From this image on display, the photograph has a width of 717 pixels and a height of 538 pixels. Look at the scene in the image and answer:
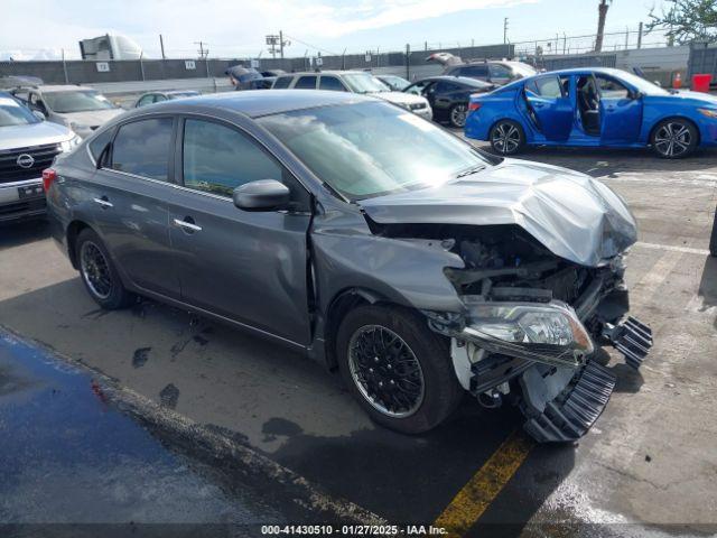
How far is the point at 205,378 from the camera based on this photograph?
3953 mm

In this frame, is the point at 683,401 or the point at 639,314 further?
the point at 639,314

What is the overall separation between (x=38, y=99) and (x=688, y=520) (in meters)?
14.6

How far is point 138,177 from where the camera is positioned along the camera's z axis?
4383 millimetres

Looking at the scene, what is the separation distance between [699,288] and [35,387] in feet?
16.6

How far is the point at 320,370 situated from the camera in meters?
3.98

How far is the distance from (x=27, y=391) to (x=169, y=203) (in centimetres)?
153

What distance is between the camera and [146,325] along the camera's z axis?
4812 mm

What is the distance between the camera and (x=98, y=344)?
452 centimetres

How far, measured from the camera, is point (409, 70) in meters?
39.5

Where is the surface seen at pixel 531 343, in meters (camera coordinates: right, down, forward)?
(0.78, 0.34, 2.69)

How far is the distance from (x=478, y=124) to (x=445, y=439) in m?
9.64

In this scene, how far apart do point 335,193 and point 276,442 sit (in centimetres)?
139

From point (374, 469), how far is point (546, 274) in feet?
4.59

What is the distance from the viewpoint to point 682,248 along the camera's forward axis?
5859 mm

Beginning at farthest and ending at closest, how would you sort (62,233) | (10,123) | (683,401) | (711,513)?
1. (10,123)
2. (62,233)
3. (683,401)
4. (711,513)

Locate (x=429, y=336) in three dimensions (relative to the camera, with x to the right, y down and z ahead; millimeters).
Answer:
(348, 331, 2920)

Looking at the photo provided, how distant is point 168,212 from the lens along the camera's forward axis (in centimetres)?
404

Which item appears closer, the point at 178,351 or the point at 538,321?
the point at 538,321

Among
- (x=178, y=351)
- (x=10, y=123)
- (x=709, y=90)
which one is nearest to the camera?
(x=178, y=351)

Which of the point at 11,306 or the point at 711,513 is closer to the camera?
the point at 711,513

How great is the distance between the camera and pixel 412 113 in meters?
4.55

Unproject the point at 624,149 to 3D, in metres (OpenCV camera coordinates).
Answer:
(4.95, -2.22, 11.12)
